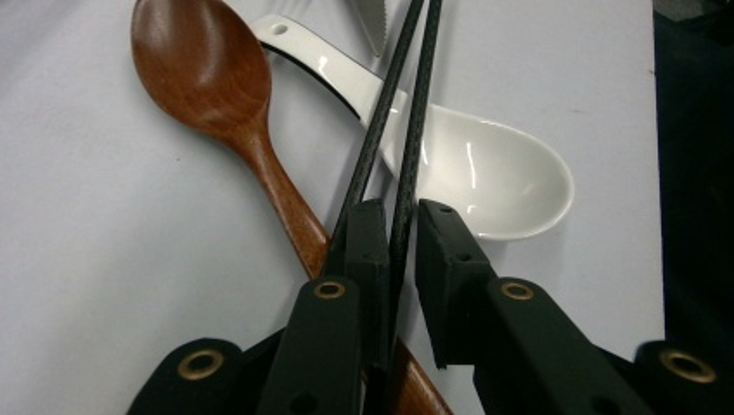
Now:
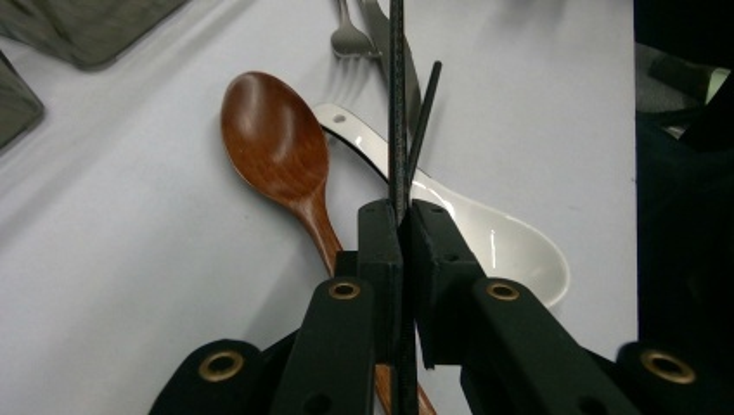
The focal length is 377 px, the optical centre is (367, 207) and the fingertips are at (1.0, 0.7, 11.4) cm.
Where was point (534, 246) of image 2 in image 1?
[529, 159]
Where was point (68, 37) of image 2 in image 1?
out of view
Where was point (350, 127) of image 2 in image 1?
[295, 38]
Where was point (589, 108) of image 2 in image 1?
out of view
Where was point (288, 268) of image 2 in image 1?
[229, 213]
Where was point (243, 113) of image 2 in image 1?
[162, 36]
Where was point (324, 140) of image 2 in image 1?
[265, 59]
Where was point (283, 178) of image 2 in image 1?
[217, 108]
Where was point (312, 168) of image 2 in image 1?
[251, 92]
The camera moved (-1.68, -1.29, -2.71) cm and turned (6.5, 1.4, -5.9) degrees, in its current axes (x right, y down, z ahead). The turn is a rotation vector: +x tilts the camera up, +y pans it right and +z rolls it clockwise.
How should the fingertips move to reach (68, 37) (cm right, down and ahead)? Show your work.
In image 1: out of view, so can't triangulate
Estimated depth: about 16.6 cm
Right of the camera: about -13.3 cm
Down from the camera: about -7.6 cm
From the fingertips = (right, down, depth) - fingertips = (-13.3, -7.6, 16.6) - (1.0, 0.7, 11.4) = (-14.3, -8.3, 5.2) cm
If I closed now, would that point be between the fingertips? no
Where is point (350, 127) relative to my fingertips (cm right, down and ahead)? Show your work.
In image 1: (295, 38)
Lens distortion: small
Without the rotation = (295, 38) rotated by (-6.5, -1.4, 5.9) degrees = (304, 80)
Shift in y = 80 - 127 = -47 px
Pixels from centre = 80 - 207 = -127 px
Depth = (focal length * move down - pixels from centre * move ahead) / shift = (377 * (-1.29) - (-127) * (-2.71)) / (-47) = (-486.33 - 344.17) / (-47) = -830.5 / (-47) = 17.7 cm
Right of the camera = (x - centre x) * depth / focal length = (350 - 367) * 17.7 / 377 = -0.8 cm
Down from the camera = (y - centre y) * depth / focal length = (127 - 207) * 17.7 / 377 = -3.8 cm
From the fingertips = (right, down, depth) - fingertips = (-0.8, -3.8, 17.7) - (1.0, 0.7, 11.4) = (-1.8, -4.5, 6.3) cm
If I closed now, would that point be between the fingertips? no
